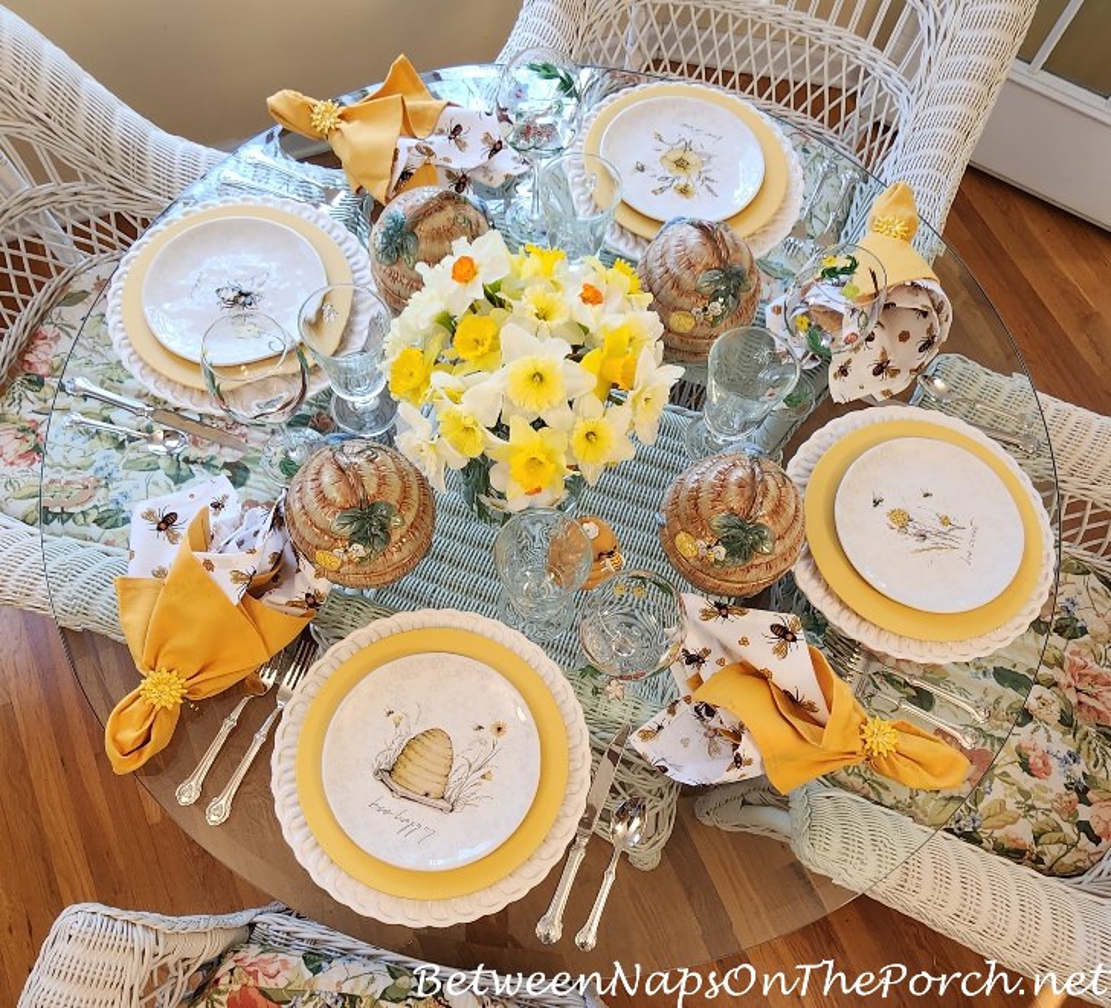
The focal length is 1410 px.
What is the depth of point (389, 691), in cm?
156.1
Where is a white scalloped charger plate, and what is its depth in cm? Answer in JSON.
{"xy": [429, 906], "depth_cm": 146.6}
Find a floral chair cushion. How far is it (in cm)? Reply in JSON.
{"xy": [321, 982], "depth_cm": 169.5}
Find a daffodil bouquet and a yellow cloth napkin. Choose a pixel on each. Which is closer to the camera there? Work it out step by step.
Daffodil bouquet: at (524, 371), depth ≈ 134.7 cm
Yellow cloth napkin: at (829, 740), depth ≈ 153.6 cm
Comparison: 134.7 < 153.6
Closer to the camera: daffodil bouquet
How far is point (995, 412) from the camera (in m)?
1.881
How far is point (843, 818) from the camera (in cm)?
159.9
